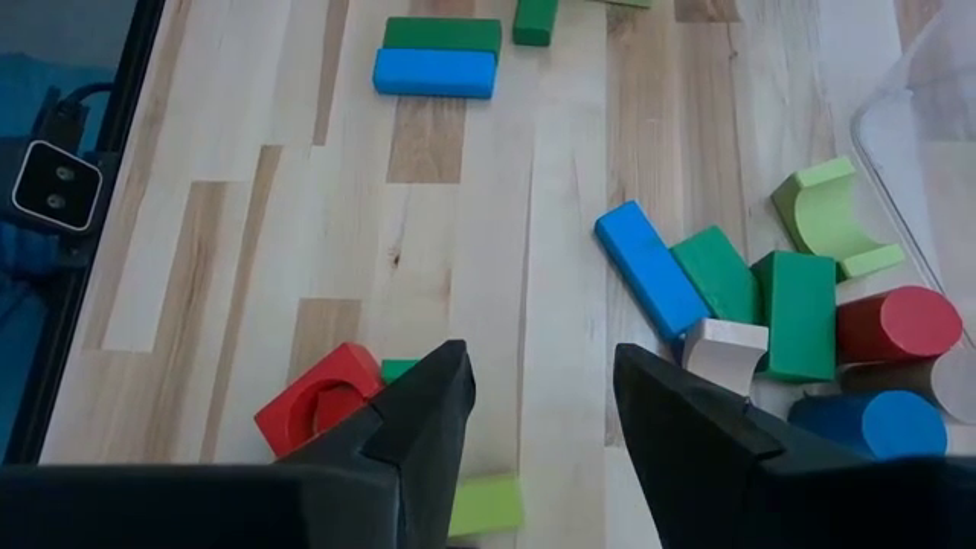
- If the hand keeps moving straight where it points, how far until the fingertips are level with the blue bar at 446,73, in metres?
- 0.234 metres from the fingertips.
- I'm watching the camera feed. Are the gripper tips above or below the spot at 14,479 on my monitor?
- In the photo, the gripper tips are above the spot at 14,479.
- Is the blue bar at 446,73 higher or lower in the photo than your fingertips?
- In the photo, the blue bar at 446,73 appears higher than the fingertips.
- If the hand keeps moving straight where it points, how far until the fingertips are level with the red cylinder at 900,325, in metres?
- 0.084 metres from the fingertips.
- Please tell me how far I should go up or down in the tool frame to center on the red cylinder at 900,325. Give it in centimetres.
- The gripper should go 3.3 centimetres down.
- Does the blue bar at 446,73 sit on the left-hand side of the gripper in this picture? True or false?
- True.
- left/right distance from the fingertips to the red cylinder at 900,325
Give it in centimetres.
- About 15.4 centimetres to the right, I think.
